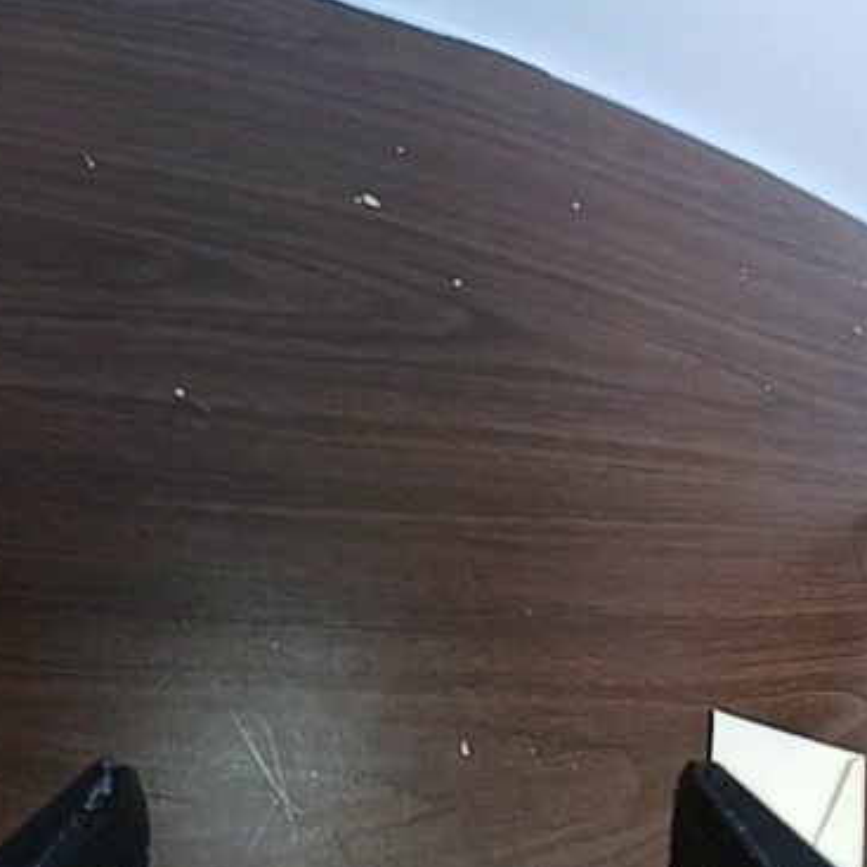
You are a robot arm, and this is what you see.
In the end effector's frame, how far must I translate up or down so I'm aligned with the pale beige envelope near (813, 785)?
down 19.6 centimetres
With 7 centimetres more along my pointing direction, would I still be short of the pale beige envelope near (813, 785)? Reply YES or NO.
YES
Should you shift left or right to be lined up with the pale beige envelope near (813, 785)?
right
